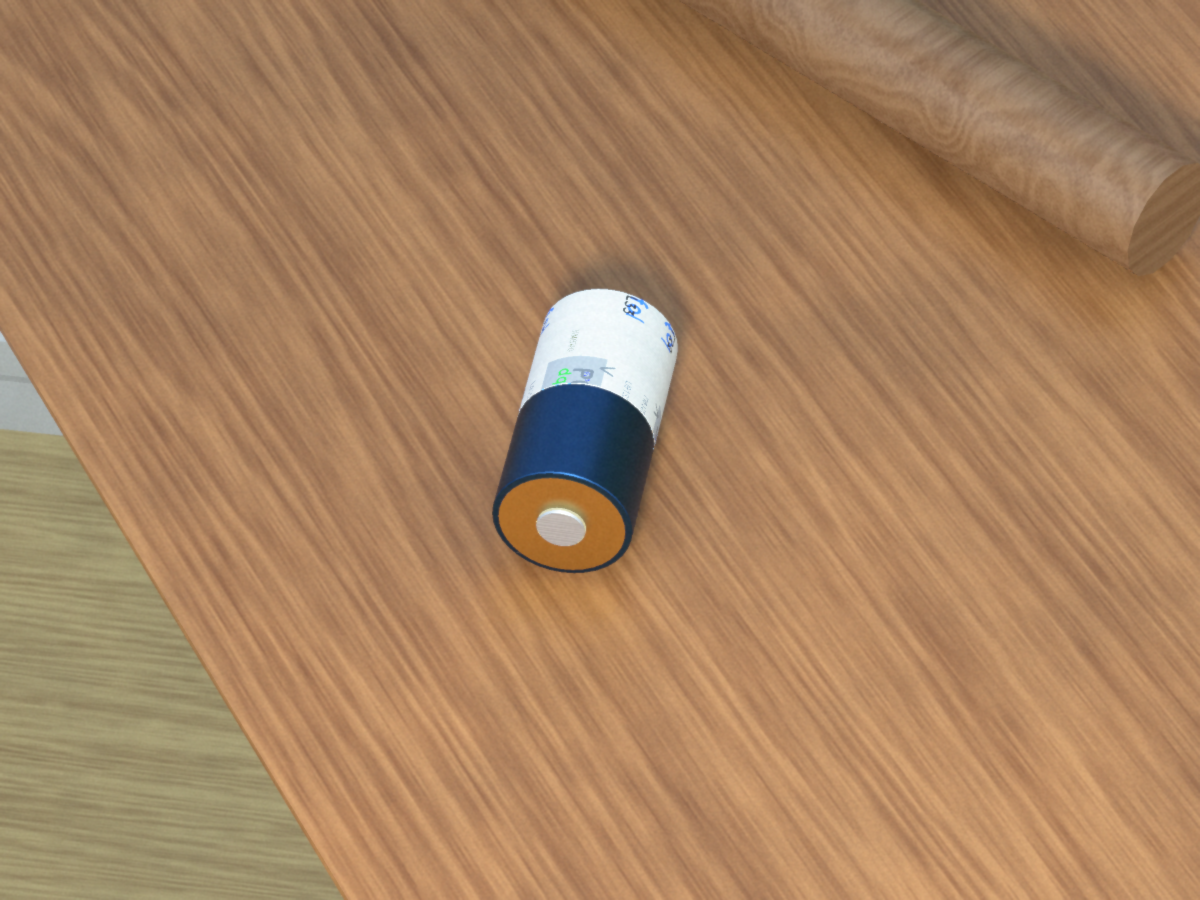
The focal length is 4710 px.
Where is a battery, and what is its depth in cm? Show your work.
Position in the image: (585, 432)
Opposite edges: (550, 569), (619, 292)
Apparent size = sqrt((619 - 550)^2 + (569 - 292)^2) = 285 px
True size: about 5.6 cm
Depth = focal length * true size / apparent size = 4710 * 5.6 / 285 = 92.5 cm
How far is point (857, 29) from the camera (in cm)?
94.1
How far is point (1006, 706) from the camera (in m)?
0.842
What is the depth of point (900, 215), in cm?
93.6
